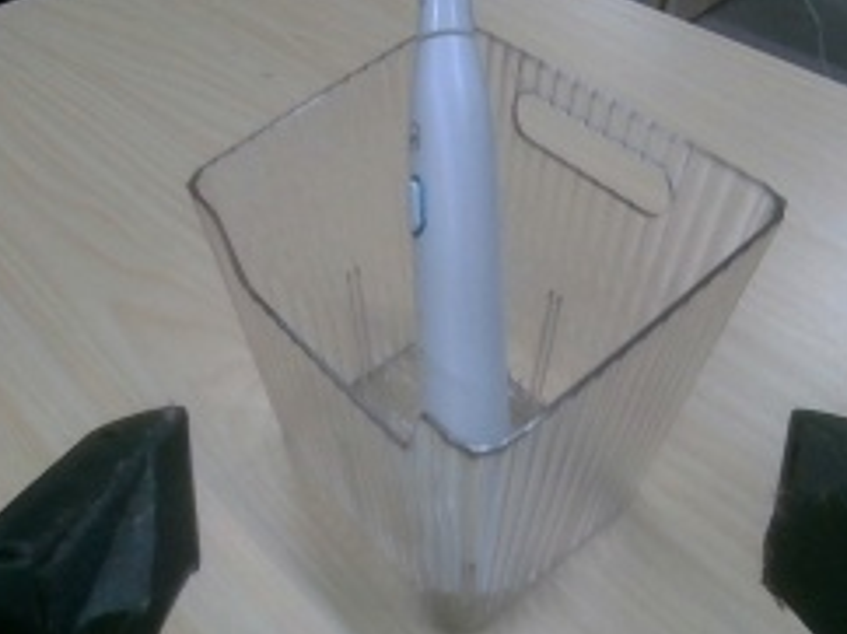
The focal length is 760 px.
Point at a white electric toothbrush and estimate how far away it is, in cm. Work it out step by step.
Pixel: (453, 141)
Opposite edges: (410, 213), (498, 209)
Size in the image = sqrt((498 - 410)^2 + (213 - 209)^2) = 88 px
Physical size: about 2.3 cm
Distance from the camera = focal length * physical size / size in the image = 760 * 2.3 / 88 = 19.9 cm
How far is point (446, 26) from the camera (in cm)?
19.1
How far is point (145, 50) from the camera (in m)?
0.422
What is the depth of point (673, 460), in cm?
25.6
